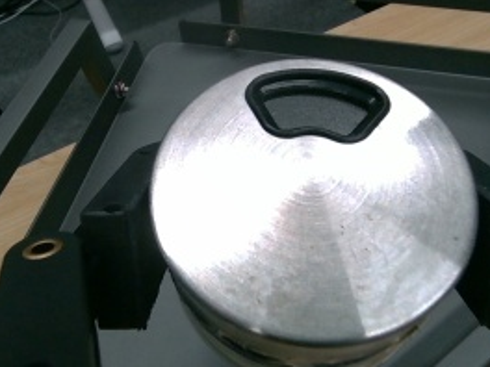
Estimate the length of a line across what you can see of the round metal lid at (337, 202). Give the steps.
Real size ≈ 5.9 cm
Opposite edges: (153, 202), (474, 202)
Size in pixels = 474 − 153 = 321 px
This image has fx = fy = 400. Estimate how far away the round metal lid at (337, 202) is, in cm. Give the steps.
Depth = focal length × real size / size in pixels = 400 × 5.9 / 321 = 7.4 cm
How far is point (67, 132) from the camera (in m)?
1.58
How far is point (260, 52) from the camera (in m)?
0.34
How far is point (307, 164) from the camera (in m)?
0.08
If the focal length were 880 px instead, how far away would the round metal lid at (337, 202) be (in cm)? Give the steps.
Depth = focal length × real size / size in pixels = 880 × 5.9 / 321 = 16.2 cm
